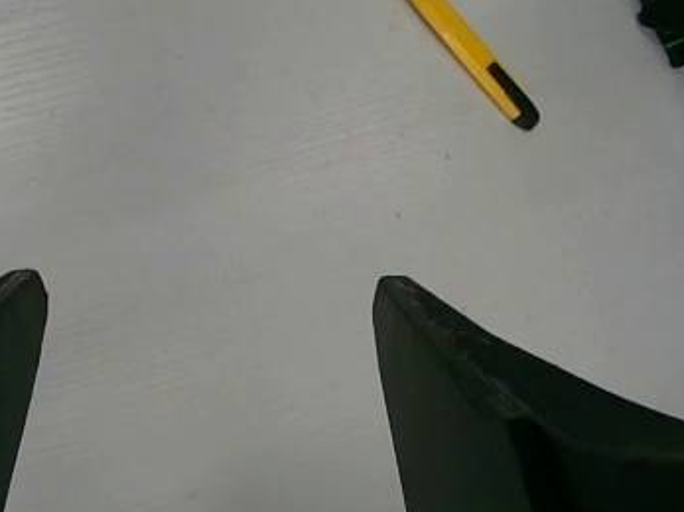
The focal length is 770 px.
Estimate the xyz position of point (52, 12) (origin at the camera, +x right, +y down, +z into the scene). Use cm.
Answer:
(-12.3, -10.4, 31.0)

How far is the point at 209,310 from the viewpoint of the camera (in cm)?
33.1

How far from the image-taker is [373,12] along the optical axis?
0.365 metres

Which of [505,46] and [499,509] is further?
[505,46]

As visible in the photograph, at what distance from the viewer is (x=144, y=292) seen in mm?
320

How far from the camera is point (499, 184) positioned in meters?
0.386

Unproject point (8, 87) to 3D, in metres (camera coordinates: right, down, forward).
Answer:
(-0.138, -0.070, 0.302)

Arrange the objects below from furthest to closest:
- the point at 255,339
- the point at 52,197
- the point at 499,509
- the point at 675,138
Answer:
the point at 675,138 > the point at 255,339 > the point at 52,197 > the point at 499,509

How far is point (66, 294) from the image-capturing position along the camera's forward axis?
1.012ft

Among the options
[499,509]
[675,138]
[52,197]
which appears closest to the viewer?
[499,509]

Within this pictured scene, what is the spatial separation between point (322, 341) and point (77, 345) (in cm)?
10.7

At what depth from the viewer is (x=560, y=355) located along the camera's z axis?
39.4 centimetres

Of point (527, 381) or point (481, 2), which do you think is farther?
point (481, 2)

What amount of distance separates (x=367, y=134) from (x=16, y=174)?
0.519 ft

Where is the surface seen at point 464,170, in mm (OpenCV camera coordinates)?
(58, -42, 379)

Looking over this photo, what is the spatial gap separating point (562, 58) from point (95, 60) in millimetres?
234

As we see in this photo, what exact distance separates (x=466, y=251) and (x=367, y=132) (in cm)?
7.3

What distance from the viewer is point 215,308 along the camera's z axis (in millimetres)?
332

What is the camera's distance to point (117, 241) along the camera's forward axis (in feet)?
1.039

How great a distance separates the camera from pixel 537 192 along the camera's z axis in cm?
39.3

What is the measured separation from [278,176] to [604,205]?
17.2 centimetres

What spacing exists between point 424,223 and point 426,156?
1.26 inches

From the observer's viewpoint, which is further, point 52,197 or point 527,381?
point 52,197
